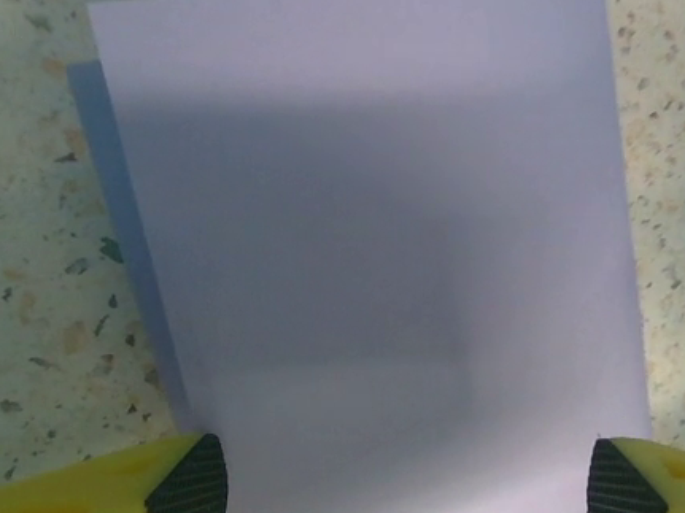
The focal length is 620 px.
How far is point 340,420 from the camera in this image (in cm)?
11.4

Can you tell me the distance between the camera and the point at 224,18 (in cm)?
9.5

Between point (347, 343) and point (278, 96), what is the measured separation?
45mm

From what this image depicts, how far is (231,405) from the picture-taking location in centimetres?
10.8

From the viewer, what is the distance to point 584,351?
0.130 m

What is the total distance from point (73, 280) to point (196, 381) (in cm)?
2.5

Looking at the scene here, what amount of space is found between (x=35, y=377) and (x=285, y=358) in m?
0.039

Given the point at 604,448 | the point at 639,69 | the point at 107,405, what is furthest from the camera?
the point at 639,69

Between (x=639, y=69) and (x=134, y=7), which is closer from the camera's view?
(x=134, y=7)

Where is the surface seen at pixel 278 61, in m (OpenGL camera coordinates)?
(-0.010, 0.031, -0.099)

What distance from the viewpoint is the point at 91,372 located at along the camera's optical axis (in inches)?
4.05

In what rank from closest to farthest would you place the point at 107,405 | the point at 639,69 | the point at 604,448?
the point at 604,448
the point at 107,405
the point at 639,69

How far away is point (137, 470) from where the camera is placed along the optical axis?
81mm

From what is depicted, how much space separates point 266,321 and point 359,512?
4.1 cm

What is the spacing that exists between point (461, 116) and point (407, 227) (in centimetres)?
2.3

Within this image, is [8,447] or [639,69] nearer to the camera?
[8,447]

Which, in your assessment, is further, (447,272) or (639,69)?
(639,69)

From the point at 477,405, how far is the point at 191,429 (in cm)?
5.4

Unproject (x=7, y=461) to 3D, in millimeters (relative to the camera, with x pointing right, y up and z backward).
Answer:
(-51, -31, -99)

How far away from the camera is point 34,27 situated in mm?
97

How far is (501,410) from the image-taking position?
0.405 ft

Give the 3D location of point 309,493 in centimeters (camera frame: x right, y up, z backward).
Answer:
(-0.6, -4.3, -11.3)

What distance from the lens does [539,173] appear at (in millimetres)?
120
